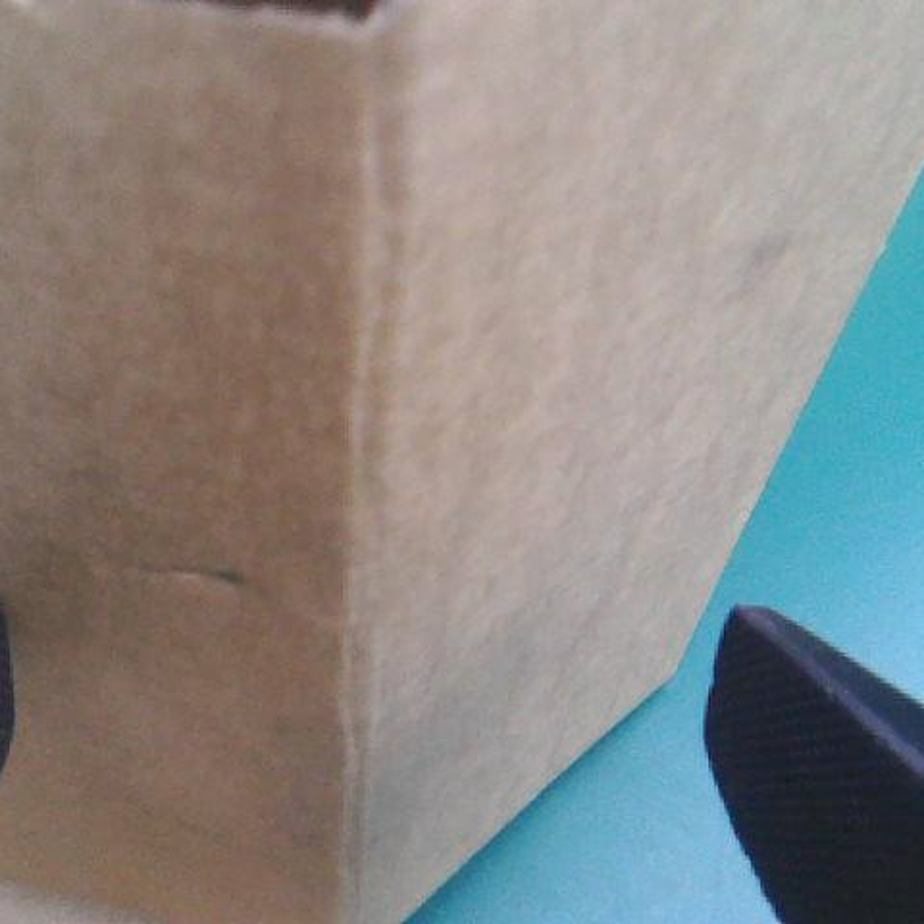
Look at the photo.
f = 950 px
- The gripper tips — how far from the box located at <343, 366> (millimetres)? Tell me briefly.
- The box located at <343, 366> is located 58 mm from the end effector's fingertips.
